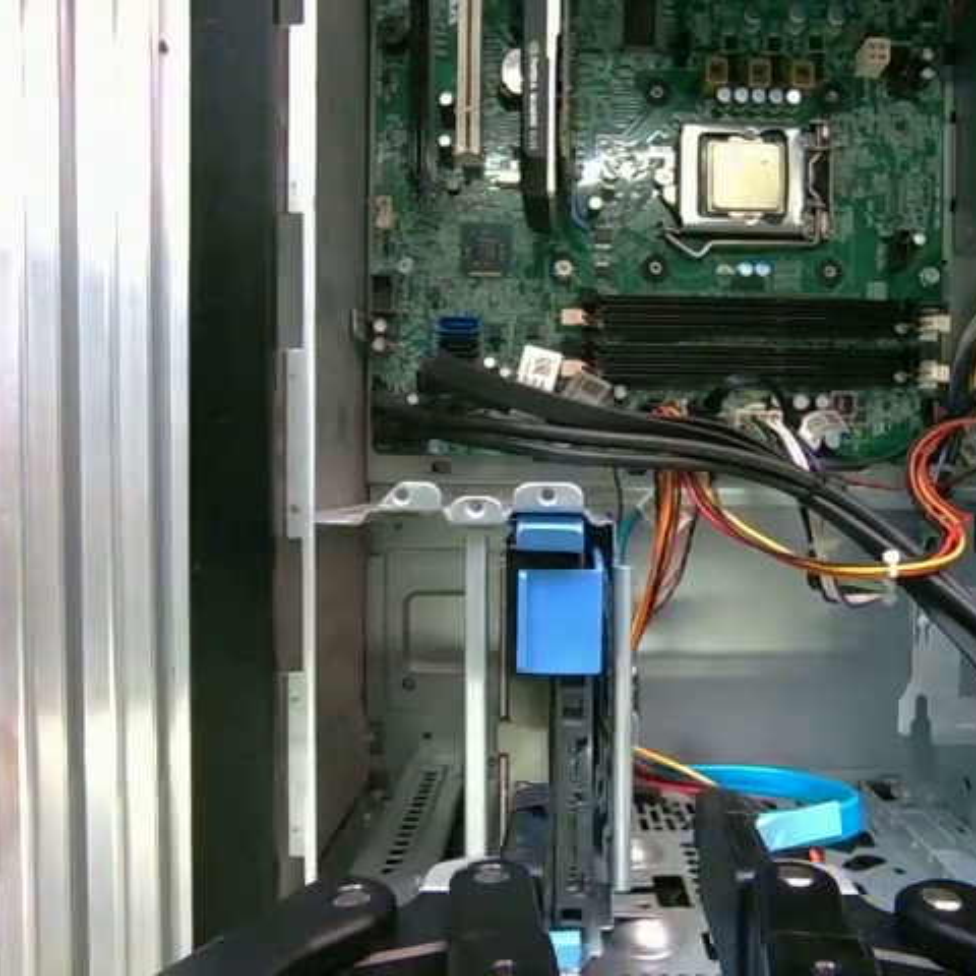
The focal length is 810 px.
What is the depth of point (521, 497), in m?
0.200
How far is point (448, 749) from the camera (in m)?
0.355
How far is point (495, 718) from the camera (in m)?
0.210
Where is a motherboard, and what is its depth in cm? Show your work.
Position in the image: (647, 202)
Opposite edges: (373, 229), (942, 229)
Apparent size = 942 − 373 = 569 px
True size ≈ 24.4 cm
Distance = focal length × true size / apparent size = 810 × 24.4 / 569 = 34.7 cm
